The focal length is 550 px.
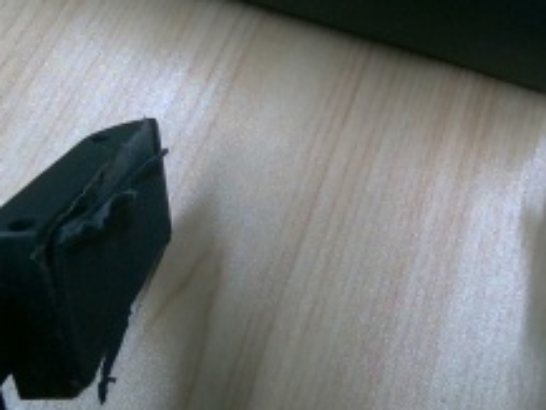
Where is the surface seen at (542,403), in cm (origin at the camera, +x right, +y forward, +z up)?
(4.4, 8.7, -3.3)

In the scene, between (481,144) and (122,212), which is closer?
(122,212)

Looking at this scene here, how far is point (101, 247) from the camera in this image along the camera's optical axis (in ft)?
0.231

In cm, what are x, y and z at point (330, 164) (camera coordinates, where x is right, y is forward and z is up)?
(1.1, 10.6, 0.8)

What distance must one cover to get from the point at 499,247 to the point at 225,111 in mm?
60

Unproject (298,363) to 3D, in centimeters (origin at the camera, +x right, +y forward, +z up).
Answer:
(0.5, 9.4, -2.7)

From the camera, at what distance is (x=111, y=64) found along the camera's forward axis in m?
0.120

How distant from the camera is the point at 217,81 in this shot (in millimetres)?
115

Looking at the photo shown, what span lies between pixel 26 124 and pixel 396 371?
87 mm

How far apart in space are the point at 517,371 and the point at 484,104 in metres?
0.052

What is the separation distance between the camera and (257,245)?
102 millimetres

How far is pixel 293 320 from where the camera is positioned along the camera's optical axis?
0.317 feet

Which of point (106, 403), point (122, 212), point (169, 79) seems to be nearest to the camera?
point (122, 212)

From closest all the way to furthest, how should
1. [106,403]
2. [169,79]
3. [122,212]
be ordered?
[122,212] → [106,403] → [169,79]

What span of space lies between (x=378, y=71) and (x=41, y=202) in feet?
0.238

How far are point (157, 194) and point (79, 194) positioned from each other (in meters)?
0.017

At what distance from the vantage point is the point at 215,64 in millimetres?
117

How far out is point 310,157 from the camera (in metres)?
0.107

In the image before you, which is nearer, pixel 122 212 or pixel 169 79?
pixel 122 212

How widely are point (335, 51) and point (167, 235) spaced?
0.173 feet

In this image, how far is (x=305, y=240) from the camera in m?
0.101

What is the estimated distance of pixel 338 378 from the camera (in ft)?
0.303

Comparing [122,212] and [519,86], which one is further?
[519,86]
